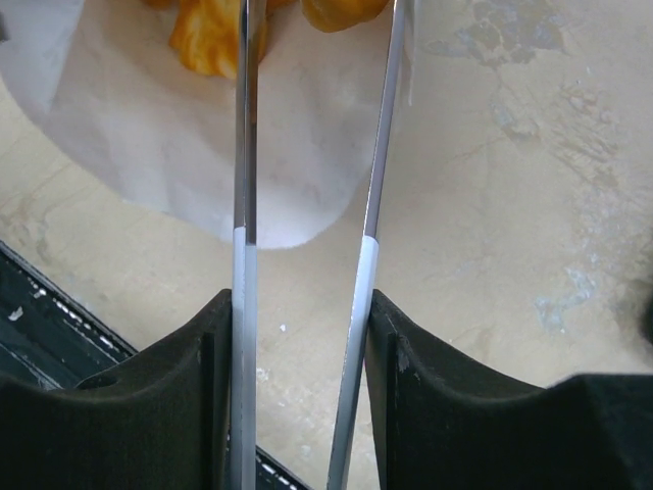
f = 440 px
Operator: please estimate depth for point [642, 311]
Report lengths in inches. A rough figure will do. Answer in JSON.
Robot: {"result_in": 15}
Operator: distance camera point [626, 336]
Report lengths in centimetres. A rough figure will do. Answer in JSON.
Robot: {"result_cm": 38}
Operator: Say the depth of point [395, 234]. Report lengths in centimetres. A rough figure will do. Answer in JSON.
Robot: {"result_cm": 38}
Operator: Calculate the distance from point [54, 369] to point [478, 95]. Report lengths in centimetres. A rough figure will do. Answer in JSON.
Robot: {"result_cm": 44}
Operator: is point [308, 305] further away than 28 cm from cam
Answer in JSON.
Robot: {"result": true}
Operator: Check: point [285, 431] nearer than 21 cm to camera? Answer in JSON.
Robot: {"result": false}
